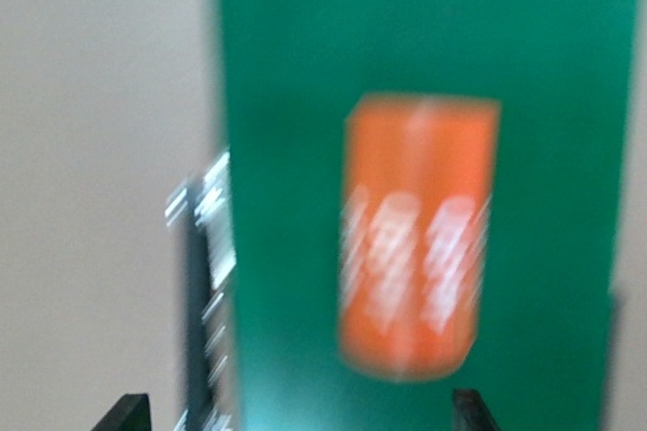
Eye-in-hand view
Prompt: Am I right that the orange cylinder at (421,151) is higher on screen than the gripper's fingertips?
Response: Yes

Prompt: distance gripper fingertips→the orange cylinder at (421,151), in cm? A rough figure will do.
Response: Approximately 9cm

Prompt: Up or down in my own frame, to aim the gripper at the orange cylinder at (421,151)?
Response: Up

